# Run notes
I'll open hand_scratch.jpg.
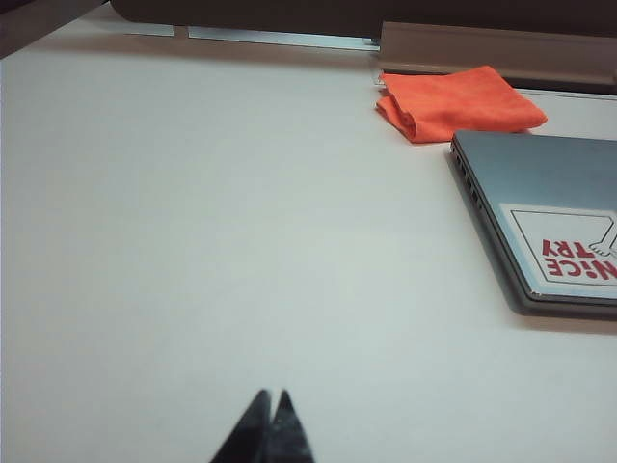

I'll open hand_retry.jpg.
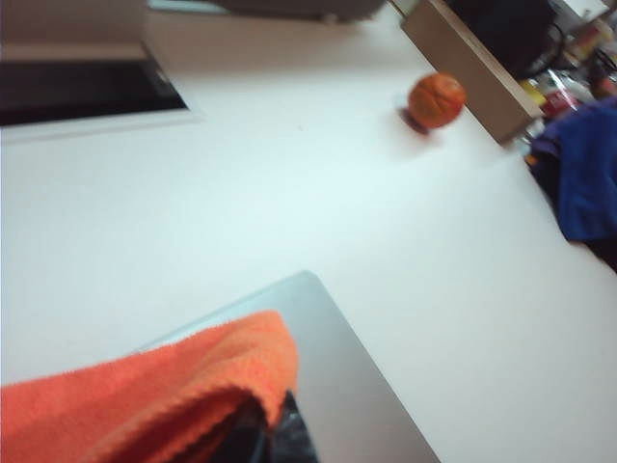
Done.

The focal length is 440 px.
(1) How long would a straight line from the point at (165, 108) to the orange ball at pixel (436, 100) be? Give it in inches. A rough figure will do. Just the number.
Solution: 14
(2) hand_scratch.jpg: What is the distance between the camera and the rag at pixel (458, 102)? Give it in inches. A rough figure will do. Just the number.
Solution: 21
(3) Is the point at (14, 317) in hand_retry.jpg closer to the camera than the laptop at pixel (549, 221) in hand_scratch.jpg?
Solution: Yes
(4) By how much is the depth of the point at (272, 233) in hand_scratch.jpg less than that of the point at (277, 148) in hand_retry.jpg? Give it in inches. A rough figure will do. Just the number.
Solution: 5
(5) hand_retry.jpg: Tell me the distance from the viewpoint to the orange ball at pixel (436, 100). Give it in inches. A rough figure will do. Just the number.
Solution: 23
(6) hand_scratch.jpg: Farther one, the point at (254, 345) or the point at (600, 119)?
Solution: point at (600, 119)
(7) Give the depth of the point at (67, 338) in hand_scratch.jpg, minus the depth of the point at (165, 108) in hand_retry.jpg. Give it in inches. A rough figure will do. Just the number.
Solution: -6
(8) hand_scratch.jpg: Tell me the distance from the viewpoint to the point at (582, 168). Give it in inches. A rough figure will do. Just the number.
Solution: 16
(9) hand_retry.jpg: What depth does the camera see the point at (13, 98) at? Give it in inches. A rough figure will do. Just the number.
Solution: 13
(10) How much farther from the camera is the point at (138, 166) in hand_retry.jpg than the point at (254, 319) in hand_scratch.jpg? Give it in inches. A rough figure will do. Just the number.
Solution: 3
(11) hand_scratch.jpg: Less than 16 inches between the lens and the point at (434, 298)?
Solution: Yes
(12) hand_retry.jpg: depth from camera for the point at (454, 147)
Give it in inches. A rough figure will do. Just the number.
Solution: 26
